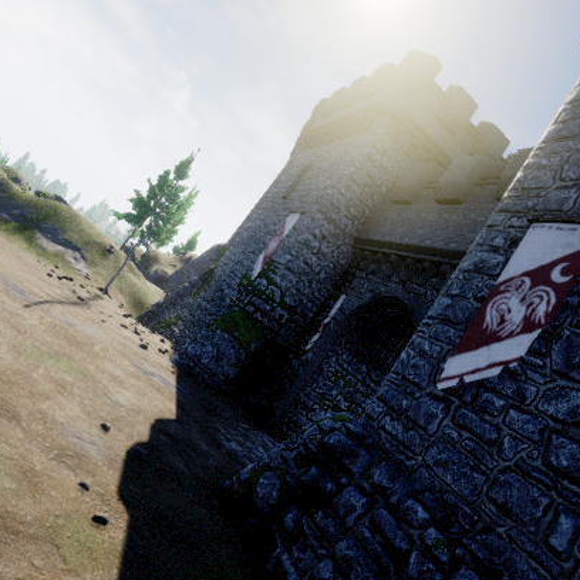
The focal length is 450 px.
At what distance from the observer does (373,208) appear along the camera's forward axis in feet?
67.5

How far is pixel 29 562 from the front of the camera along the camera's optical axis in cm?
515

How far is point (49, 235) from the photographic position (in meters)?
25.8

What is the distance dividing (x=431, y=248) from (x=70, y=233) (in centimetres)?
2125

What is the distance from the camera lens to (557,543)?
5.86 metres

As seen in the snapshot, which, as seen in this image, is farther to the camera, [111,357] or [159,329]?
[159,329]

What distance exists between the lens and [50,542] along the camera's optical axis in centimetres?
559

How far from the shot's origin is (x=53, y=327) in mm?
12278

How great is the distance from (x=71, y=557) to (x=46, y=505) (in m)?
0.82

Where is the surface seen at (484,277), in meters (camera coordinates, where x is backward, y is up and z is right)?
(-9.32, 0.30, 4.01)

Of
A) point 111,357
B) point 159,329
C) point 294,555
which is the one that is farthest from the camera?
point 159,329

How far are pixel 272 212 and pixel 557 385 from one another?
2009 centimetres

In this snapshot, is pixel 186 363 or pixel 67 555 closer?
pixel 67 555

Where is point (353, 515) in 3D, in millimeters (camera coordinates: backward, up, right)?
(-7881, -3591, 1043)

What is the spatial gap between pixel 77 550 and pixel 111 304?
1805cm

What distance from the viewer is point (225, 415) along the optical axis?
1567cm

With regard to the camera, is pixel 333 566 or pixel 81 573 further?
pixel 333 566

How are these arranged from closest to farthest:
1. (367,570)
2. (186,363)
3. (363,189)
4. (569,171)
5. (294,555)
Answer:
(367,570)
(294,555)
(569,171)
(186,363)
(363,189)

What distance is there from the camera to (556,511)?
19.9ft

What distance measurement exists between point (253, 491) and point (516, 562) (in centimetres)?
487

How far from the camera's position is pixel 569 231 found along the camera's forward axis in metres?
8.14

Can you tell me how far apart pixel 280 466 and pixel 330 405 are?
9.34m

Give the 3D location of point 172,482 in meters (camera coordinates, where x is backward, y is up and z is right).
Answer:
(-8.83, -3.43, -2.12)
